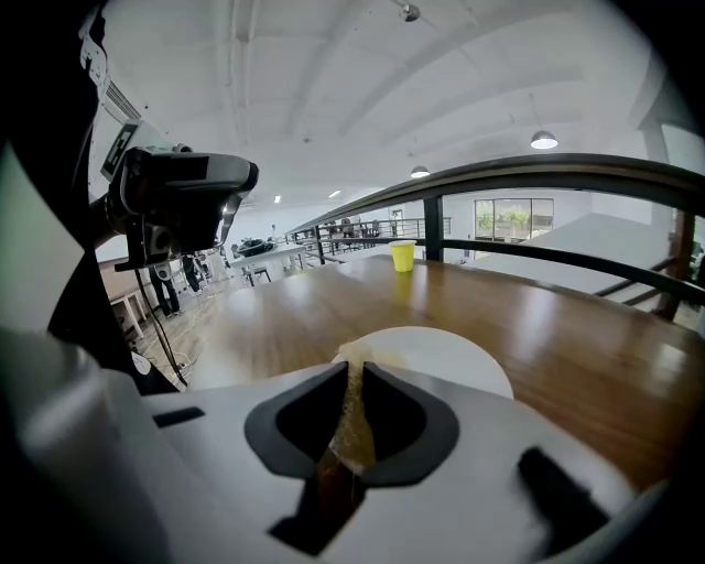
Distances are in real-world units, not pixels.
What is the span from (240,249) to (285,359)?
1961 mm

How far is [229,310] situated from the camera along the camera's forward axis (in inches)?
13.20

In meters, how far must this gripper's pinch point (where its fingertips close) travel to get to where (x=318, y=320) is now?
0.159

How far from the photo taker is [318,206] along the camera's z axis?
16.947ft

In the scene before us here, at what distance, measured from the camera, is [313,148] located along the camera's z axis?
3.491m

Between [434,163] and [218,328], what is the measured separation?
21.088ft

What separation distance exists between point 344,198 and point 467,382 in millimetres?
5975

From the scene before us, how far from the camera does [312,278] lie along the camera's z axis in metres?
0.502

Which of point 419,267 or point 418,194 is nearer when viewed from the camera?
point 419,267

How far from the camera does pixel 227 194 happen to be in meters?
0.115

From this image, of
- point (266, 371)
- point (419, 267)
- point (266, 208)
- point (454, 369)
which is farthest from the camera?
point (266, 208)

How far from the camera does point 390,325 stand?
0.218 m

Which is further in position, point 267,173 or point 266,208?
point 266,208

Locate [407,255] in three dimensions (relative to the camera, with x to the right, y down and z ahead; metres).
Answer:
(0.131, -0.069, 0.420)

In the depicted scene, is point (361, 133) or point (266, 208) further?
point (266, 208)

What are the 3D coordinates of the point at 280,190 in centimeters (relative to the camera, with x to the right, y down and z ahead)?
(-212.6, -254.8, 403.8)

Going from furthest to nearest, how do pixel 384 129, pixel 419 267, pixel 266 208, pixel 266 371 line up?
1. pixel 266 208
2. pixel 384 129
3. pixel 419 267
4. pixel 266 371

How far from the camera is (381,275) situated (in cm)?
43.2

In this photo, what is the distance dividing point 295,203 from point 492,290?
586.6 centimetres

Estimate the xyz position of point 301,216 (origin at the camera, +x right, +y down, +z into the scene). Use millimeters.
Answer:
(-1824, -2140, 5099)

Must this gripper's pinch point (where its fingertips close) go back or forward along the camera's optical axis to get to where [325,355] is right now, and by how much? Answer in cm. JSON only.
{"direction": "forward", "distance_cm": 7.2}

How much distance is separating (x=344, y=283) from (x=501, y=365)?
34.7cm

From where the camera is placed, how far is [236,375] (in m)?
0.150

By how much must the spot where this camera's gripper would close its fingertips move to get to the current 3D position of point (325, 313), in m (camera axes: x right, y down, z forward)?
(-0.046, 0.001, 0.168)

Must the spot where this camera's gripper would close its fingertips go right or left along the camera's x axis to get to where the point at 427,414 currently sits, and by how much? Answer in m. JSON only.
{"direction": "right", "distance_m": 0.034}

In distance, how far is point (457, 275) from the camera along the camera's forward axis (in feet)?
1.175

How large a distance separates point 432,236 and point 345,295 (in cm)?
42.8
